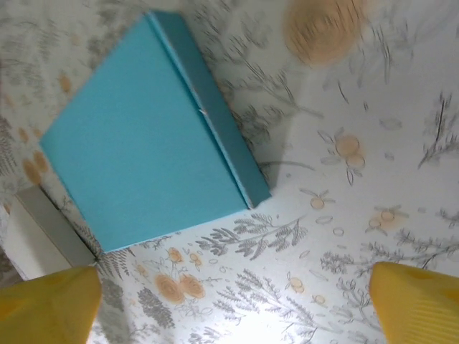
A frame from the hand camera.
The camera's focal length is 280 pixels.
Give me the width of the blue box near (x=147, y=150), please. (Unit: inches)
around 5.0 inches
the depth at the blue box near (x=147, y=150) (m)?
around 0.196 metres
